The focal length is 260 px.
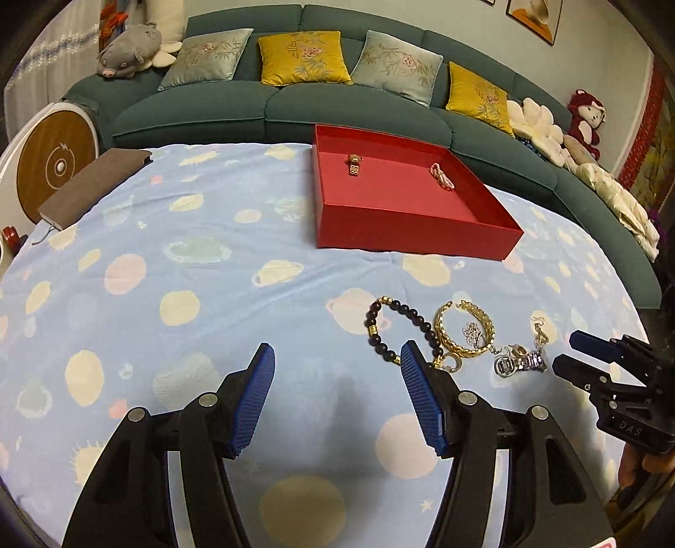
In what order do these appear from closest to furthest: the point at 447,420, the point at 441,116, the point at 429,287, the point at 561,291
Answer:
the point at 447,420
the point at 429,287
the point at 561,291
the point at 441,116

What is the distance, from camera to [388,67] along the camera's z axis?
919 millimetres

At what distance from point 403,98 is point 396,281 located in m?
1.166

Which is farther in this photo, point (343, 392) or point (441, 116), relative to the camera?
point (441, 116)

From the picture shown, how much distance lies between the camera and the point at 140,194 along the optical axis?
262 millimetres

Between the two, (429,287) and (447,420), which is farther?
(429,287)

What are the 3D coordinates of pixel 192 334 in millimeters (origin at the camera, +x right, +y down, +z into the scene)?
(-108, 37, 169)

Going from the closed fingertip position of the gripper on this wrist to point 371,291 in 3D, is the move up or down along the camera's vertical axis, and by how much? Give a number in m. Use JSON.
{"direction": "up", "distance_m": 0.028}

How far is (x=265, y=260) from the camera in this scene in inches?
8.90

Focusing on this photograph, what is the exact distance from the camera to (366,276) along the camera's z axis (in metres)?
0.233

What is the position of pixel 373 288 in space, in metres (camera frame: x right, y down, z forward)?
(0.030, 0.004, 0.225)

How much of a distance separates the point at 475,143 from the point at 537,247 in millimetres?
750

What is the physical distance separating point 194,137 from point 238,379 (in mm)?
1013

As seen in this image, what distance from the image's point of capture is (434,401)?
77 mm

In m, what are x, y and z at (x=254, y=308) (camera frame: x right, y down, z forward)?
(-0.065, 0.019, 0.193)

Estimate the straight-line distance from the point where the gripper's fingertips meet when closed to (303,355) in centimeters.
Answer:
5.4

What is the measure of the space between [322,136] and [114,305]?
1.200 feet

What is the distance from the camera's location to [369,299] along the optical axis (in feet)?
0.713

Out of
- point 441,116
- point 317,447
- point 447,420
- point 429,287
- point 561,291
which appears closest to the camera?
point 447,420

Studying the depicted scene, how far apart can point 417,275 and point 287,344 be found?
0.456ft

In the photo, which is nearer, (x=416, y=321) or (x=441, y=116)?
(x=416, y=321)

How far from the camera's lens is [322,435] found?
5.64 inches

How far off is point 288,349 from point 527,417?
15.2 centimetres

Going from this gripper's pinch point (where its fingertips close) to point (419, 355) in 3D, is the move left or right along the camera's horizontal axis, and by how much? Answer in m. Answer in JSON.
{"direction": "right", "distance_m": 0.034}

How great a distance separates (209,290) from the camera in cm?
19.5

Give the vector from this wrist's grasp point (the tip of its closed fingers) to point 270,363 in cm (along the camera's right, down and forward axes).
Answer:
(-3.1, 0.1, -1.9)

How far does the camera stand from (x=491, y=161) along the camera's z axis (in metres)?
0.864
